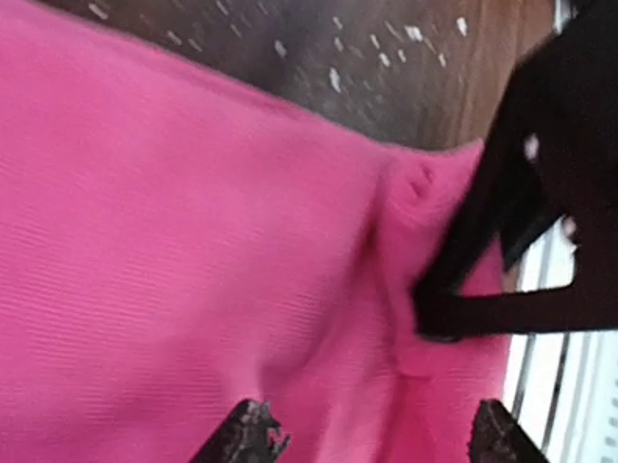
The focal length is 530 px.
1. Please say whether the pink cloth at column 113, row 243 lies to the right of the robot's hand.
no
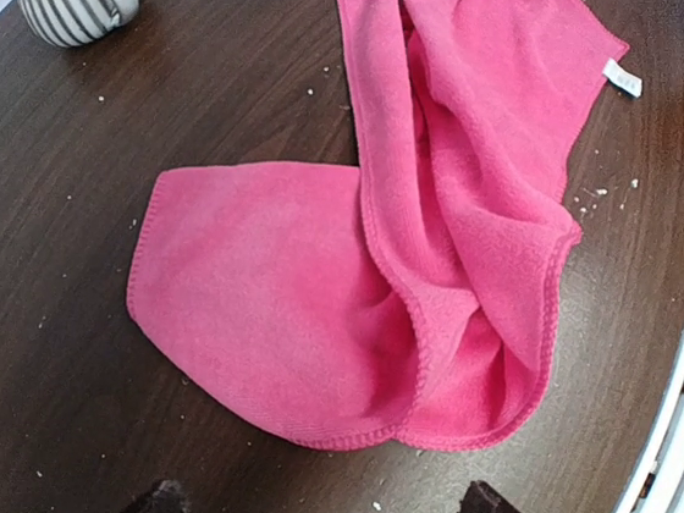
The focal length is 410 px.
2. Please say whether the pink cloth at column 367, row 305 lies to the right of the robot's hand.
yes
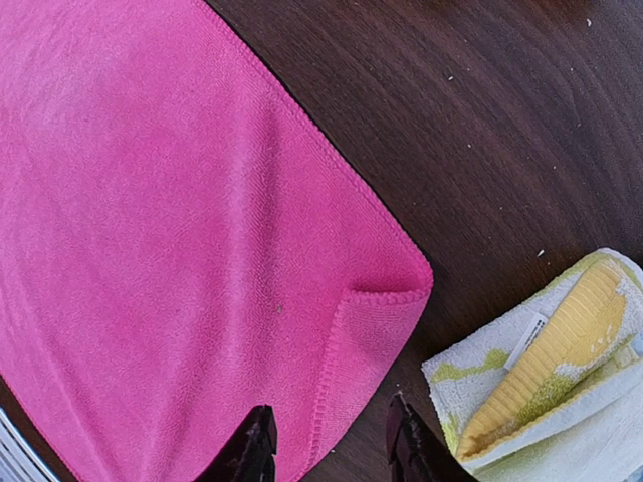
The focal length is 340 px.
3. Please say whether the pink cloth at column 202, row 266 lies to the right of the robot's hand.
no
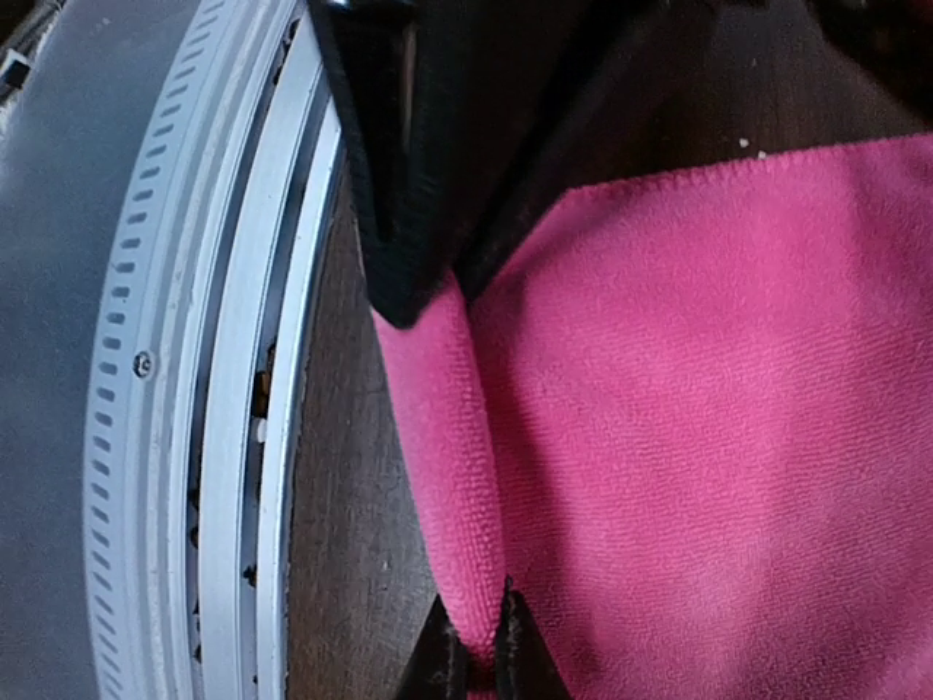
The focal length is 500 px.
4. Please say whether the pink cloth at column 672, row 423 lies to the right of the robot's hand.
yes
